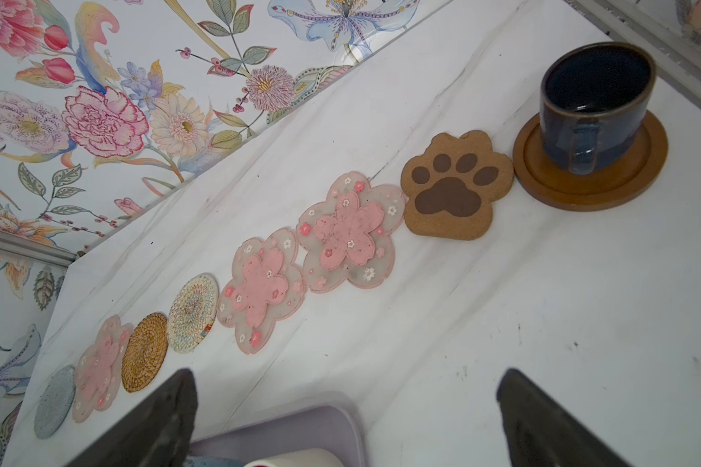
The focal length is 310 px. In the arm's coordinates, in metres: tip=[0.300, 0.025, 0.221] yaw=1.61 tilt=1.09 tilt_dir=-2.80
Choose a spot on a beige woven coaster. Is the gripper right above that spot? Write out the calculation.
Beige woven coaster: pixel (193, 305)
Going straight down, the gripper lands at: (467, 399)
Offset right in the picture ≈ -0.370 m
Offset up in the picture ≈ 0.123 m
Picture right, in the arm's axes = (cos(yaw), sin(yaw)) = (cos(1.61), sin(1.61)) = (-0.039, 0.999)
Picture up, in the arm's axes = (-sin(yaw), cos(yaw)) = (-0.999, -0.039)
Move = offset right * picture right + offset up * picture up = -0.370 * (-0.039, 0.999) + 0.123 * (-0.999, -0.039) = (-0.108, -0.374) m
New position = tip + move = (0.300, 0.025) + (-0.108, -0.374) = (0.192, -0.349) m
Length of the move = sqrt((-0.108)^2 + (-0.374)^2) = 0.389 m
Lined up (within 0.02 m)? 0.389 >= 0.02, so no
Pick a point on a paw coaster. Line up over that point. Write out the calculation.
Paw coaster: pixel (452, 190)
Going straight down, the gripper lands at: (467, 399)
Offset right in the picture ≈ 0.025 m, after correcting for the viewing angle (in raw pixels, the point is left of the landing spot)
Offset up in the picture ≈ 0.179 m
Picture right, in the arm's axes = (cos(yaw), sin(yaw)) = (cos(1.61), sin(1.61)) = (-0.039, 0.999)
Picture up, in the arm's axes = (-sin(yaw), cos(yaw)) = (-0.999, -0.039)
Move = offset right * picture right + offset up * picture up = 0.025 * (-0.039, 0.999) + 0.179 * (-0.999, -0.039) = (-0.180, 0.018) m
New position = tip + move = (0.300, 0.025) + (-0.180, 0.018) = (0.120, 0.043) m
Length of the move = sqrt((-0.180)^2 + 0.018^2) = 0.181 m
Lined up before moving (within 0.02 m)? 0.181 >= 0.02, so no
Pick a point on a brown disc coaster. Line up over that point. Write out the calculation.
Brown disc coaster: pixel (548, 190)
Going straight down, the gripper lands at: (467, 399)
Offset right in the picture ≈ 0.104 m
Offset up in the picture ≈ 0.149 m
Picture right, in the arm's axes = (cos(yaw), sin(yaw)) = (cos(1.61), sin(1.61)) = (-0.039, 0.999)
Picture up, in the arm's axes = (-sin(yaw), cos(yaw)) = (-0.999, -0.039)
Move = offset right * picture right + offset up * picture up = 0.104 * (-0.039, 0.999) + 0.149 * (-0.999, -0.039) = (-0.153, 0.098) m
New position = tip + move = (0.300, 0.025) + (-0.153, 0.098) = (0.147, 0.123) m
Length of the move = sqrt((-0.153)^2 + 0.098^2) = 0.182 m
Lined up before moving (within 0.02 m)? 0.182 >= 0.02, so no
